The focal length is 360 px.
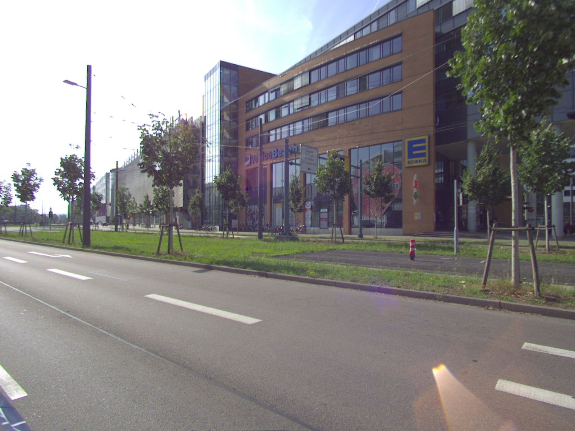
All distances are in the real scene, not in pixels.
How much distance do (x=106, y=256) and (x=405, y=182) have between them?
107 feet

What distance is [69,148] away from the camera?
70.8 ft

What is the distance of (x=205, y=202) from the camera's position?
55.4 m

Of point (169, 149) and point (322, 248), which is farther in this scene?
point (322, 248)

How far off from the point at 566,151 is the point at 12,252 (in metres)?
26.8

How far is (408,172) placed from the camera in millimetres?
39366

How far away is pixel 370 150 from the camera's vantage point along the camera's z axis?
1849 inches

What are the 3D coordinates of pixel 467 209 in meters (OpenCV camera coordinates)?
(20.46, -0.60, 41.52)

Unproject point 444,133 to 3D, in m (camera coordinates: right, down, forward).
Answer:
(17.27, -8.82, 40.22)

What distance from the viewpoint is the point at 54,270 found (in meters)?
10.6

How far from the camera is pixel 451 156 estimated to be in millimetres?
47417

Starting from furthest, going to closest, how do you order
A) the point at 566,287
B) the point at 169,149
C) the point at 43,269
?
the point at 169,149, the point at 43,269, the point at 566,287

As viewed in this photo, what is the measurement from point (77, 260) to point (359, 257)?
37.4 feet

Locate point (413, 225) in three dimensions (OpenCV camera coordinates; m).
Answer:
(13.45, 1.08, 38.92)

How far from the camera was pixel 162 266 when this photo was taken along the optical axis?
36.8ft

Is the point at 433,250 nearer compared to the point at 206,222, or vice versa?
the point at 433,250

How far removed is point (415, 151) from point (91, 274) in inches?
1404

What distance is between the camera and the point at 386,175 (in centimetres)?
3366

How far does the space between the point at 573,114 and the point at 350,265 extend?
664 centimetres

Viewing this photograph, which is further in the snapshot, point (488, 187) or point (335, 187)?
point (488, 187)

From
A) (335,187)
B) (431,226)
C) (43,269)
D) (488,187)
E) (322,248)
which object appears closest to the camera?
(43,269)

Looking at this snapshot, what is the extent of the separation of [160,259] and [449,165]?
46306 mm

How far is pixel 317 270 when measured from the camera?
10.0 meters
